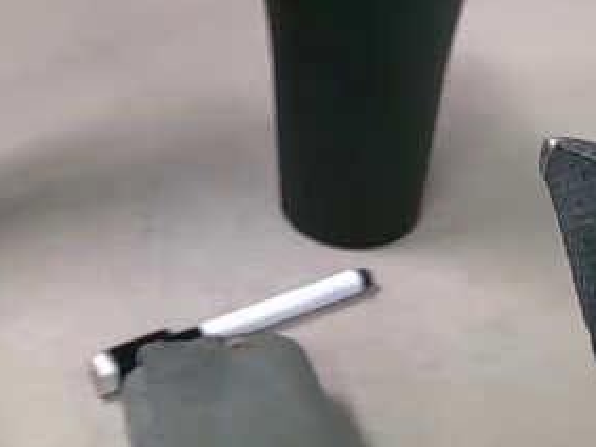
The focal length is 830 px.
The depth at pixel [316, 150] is 32.6 centimeters.
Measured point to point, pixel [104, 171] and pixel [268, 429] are 19.7 centimeters apart.
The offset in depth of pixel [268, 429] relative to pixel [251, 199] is -14.4 centimeters.
